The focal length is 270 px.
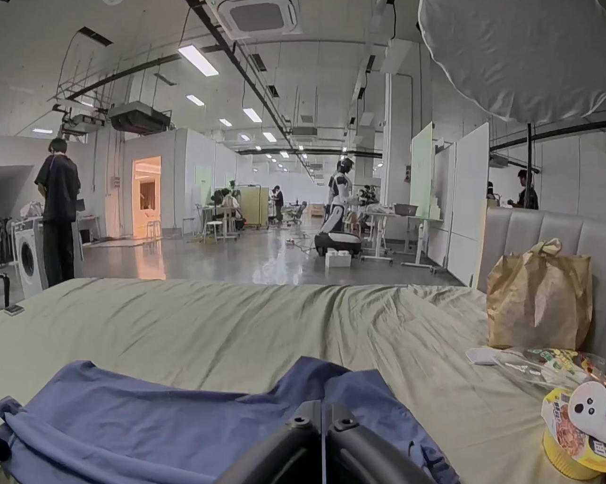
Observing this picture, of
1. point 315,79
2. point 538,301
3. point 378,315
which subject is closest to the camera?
point 538,301

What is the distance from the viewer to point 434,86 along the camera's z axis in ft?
18.307

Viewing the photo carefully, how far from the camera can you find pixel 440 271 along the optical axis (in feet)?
11.077

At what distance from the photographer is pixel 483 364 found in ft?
1.391

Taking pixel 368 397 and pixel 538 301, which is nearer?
pixel 368 397

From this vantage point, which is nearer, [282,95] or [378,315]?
[378,315]

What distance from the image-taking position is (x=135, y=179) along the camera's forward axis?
6560mm

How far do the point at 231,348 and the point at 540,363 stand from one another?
64.3 cm

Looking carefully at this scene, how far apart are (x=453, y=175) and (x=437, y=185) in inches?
25.17

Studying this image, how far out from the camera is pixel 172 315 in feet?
2.206

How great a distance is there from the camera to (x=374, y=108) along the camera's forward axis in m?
6.494

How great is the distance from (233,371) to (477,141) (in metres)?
3.010

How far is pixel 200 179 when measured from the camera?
7071mm

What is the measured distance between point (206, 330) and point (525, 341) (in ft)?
2.457

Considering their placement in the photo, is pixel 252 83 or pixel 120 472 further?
pixel 252 83

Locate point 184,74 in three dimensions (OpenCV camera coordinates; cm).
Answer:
(-303.9, -439.5, 570.4)

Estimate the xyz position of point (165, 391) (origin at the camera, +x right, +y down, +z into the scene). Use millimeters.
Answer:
(-228, 229, 349)

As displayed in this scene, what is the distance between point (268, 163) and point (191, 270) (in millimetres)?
5060

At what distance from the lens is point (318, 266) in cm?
357.8

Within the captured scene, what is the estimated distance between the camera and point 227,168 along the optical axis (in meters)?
7.514

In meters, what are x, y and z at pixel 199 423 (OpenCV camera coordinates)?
(-0.154, 0.249, 0.302)

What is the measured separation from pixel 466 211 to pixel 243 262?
3062 mm

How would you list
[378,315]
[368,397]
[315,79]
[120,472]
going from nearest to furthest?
1. [120,472]
2. [368,397]
3. [378,315]
4. [315,79]
